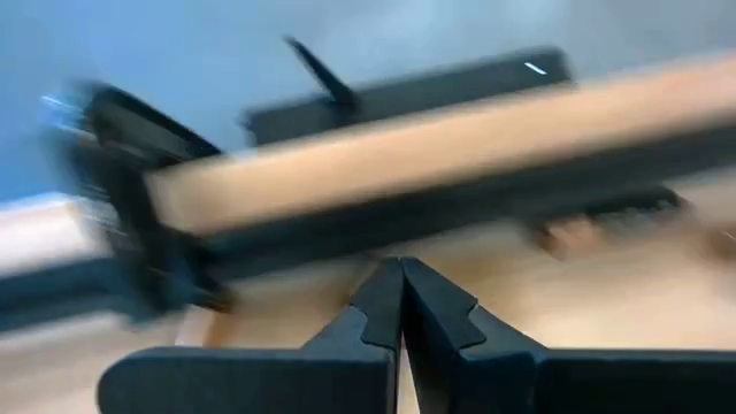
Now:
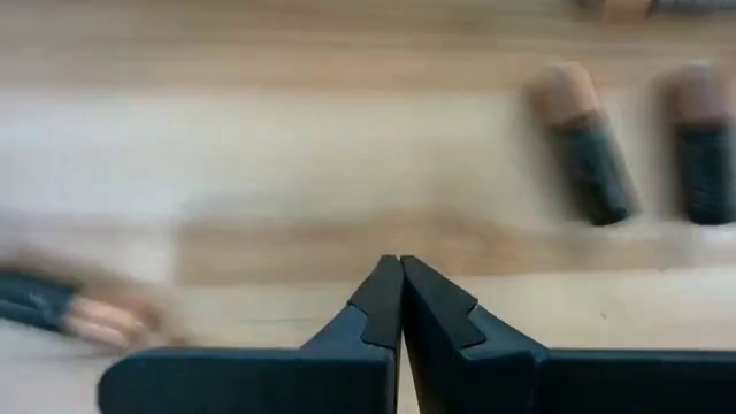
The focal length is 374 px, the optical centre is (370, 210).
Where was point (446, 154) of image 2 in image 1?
hidden
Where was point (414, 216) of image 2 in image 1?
out of view
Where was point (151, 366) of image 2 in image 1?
on the gripper
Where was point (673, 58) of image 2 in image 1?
[644, 244]
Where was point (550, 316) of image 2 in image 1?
out of view
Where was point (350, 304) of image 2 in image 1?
on the gripper
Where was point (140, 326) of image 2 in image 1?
out of view
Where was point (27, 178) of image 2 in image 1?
out of view
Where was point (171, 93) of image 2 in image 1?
hidden
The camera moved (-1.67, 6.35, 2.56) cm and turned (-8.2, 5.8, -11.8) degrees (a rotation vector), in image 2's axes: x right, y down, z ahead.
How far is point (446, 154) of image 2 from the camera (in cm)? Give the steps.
Same point in image 1: hidden, so can't triangulate
Depth ~ 12.0 cm
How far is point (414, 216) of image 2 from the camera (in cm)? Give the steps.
Same point in image 1: out of view, so can't triangulate
Depth ~ 12.0 cm
